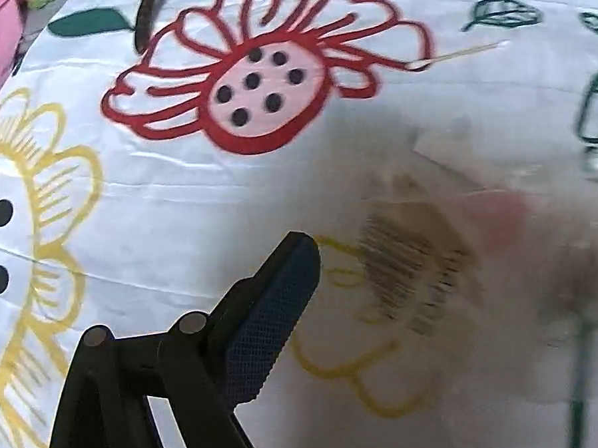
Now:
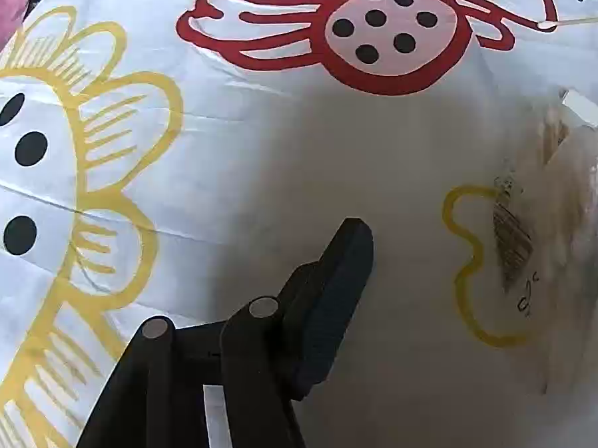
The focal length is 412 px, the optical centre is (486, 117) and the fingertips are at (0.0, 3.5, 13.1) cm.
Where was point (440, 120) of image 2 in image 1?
[292, 176]
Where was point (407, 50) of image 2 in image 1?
[274, 110]
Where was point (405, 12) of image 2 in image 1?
[279, 71]
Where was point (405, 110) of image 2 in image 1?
[265, 167]
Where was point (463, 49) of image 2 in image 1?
[323, 103]
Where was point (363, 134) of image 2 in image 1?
[228, 192]
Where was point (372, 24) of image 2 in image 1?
[249, 87]
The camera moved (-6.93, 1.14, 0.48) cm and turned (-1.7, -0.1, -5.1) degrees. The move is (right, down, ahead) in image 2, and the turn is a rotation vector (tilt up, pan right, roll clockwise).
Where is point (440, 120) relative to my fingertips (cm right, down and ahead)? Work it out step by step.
Match in image 1: (292, 176)
Lens distortion: too large to triangulate
Depth by eye ≈ 16.3 cm
Right of the camera = (x - centre x) × depth / focal length = (440 - 486) × 16.3 / 412 = -1.8 cm
Down from the camera = (y - centre y) × depth / focal length = (120 - 117) × 16.3 / 412 = 0.1 cm
Offset = (right, down, depth) - fingertips = (-1.8, 0.1, 16.3) - (0.0, 3.5, 13.1) = (-1.8, -3.4, 3.2) cm
Between the fingers? no
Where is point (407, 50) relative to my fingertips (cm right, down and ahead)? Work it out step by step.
Match in image 1: (274, 110)
Lens distortion: too large to triangulate
Depth by eye ≈ 18.2 cm
Right of the camera = (x - centre x) × depth / focal length = (407 - 486) × 18.2 / 412 = -3.5 cm
Down from the camera = (y - centre y) × depth / focal length = (50 - 117) × 18.2 / 412 = -3.0 cm
Offset = (right, down, depth) - fingertips = (-3.5, -3.0, 18.2) - (0.0, 3.5, 13.1) = (-3.5, -6.5, 5.1) cm
Between the fingers? no
